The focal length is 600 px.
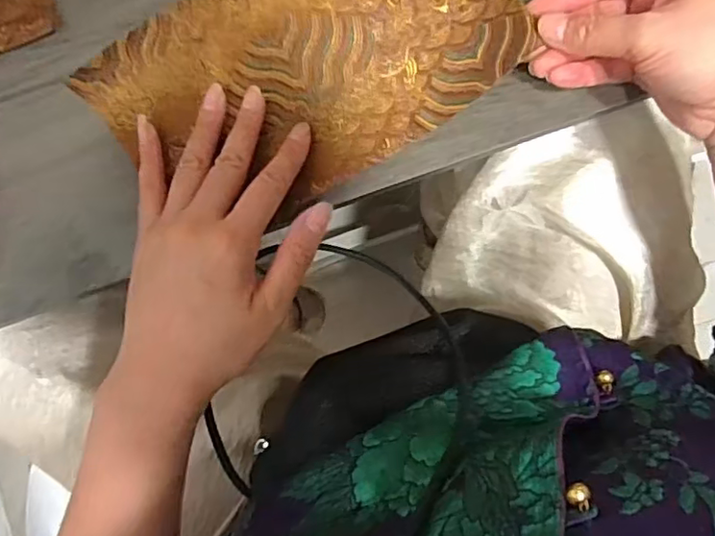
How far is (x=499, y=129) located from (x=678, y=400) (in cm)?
18.0

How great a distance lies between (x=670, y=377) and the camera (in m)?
0.284

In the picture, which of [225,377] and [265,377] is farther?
[265,377]

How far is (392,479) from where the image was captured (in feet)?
0.978

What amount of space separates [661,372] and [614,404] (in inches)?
1.15

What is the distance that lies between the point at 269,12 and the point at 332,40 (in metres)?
0.039

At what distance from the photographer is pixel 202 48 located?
1.197 feet

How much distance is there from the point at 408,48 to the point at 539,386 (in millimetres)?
210

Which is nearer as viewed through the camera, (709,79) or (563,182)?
(709,79)

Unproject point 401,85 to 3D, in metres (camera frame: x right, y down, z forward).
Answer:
(0.028, -0.107, 0.360)

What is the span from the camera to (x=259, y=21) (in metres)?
0.363

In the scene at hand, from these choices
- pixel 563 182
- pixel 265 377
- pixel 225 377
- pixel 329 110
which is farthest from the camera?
pixel 265 377

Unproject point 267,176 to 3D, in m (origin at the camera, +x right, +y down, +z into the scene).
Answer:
(-0.047, -0.049, 0.333)

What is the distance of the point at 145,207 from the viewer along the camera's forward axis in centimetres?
35.2

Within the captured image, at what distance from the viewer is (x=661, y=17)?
27.8 centimetres

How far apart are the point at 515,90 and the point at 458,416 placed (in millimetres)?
193

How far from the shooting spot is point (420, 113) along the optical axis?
0.356m

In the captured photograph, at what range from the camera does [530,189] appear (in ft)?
1.438

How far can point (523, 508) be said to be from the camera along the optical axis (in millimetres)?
235

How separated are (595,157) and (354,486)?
0.277 meters

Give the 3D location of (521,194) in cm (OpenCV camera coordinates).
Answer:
(12.4, -5.4, 44.4)

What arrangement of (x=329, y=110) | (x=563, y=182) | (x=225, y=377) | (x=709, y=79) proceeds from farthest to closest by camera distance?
(x=563, y=182), (x=329, y=110), (x=225, y=377), (x=709, y=79)
